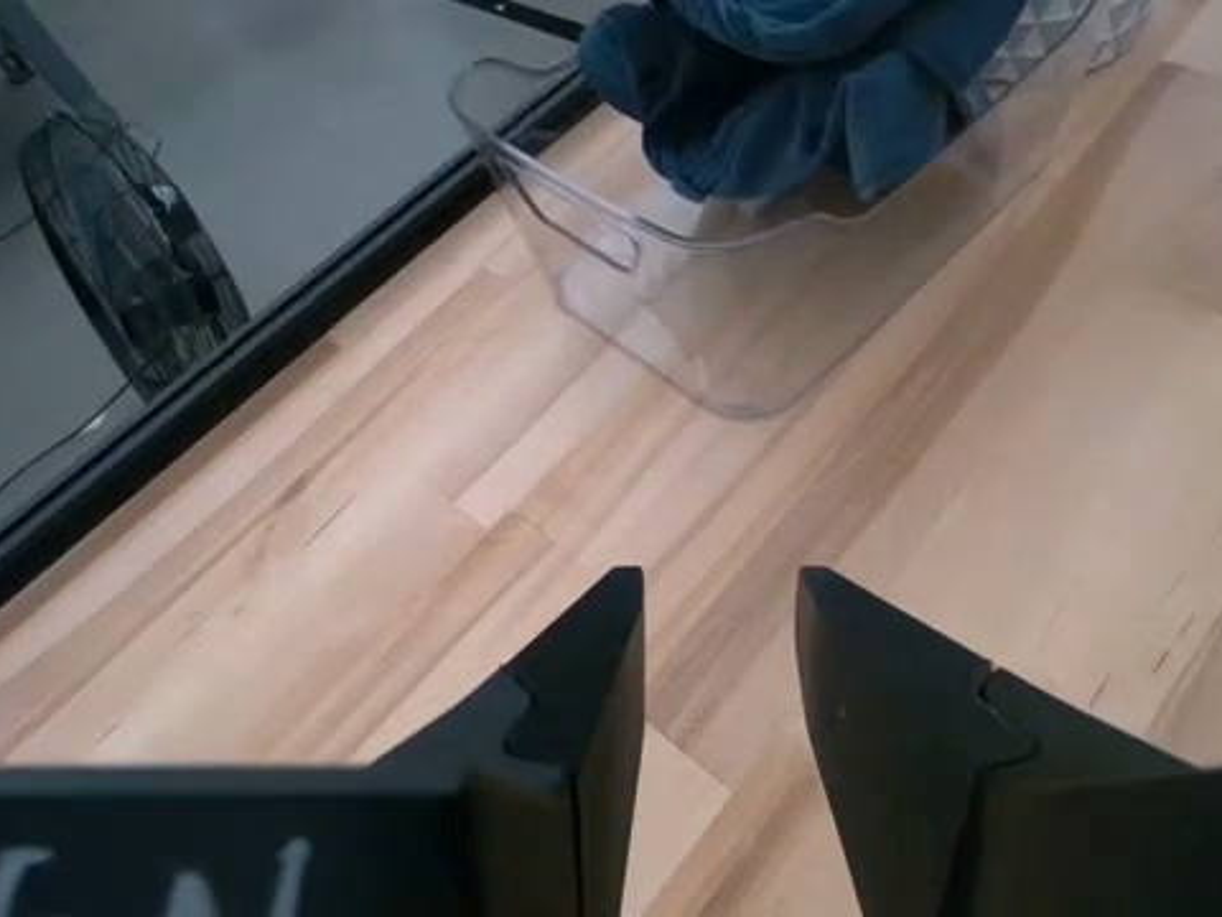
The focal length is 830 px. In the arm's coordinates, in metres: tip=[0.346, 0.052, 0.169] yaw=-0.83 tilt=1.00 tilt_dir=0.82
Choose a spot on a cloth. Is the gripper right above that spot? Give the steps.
Cloth: at (775, 90)
Where the gripper would land: (761, 880)
Offset right in the picture ~ 0.029 m
Offset up in the picture ~ 0.248 m
Picture right, in the arm's axes = (cos(yaw), sin(yaw)) = (cos(-0.83), sin(-0.83)) = (0.675, -0.738)
Picture up, in the arm's axes = (-sin(yaw), cos(yaw)) = (0.738, 0.675)
Move = offset right * picture right + offset up * picture up = 0.029 * (0.675, -0.738) + 0.248 * (0.738, 0.675) = (0.203, 0.146) m
Goal = tip + move = (0.346, 0.052) + (0.203, 0.146) = (0.549, 0.198) m
Length of the move = sqrt(0.203**2 + 0.146**2) = 0.250 m
Lined up (within 0.02 m)? 0.250 >= 0.02, so no
